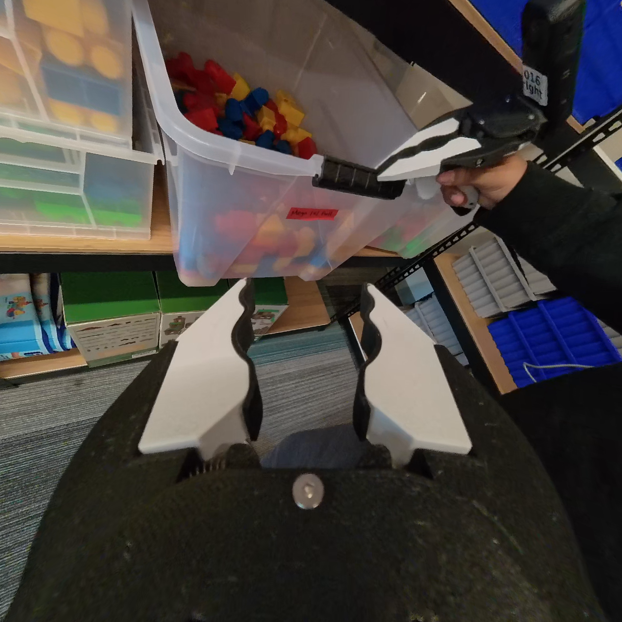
Camera-to-surface at (187,283) range? 47 cm
What is the true 3D distance from the surface at (187,283) to the surface at (519,104)? 50 cm
Which is closer: the surface at (384,351), the surface at (519,104)? The surface at (384,351)
Find the distance between the surface at (53,96) and the camera. 28 cm
Which one is deeper in the image, the surface at (222,228) or the surface at (490,316)? The surface at (490,316)
For this image, is the surface at (180,65) less than 120 cm away from the camera? Reply YES or NO. YES
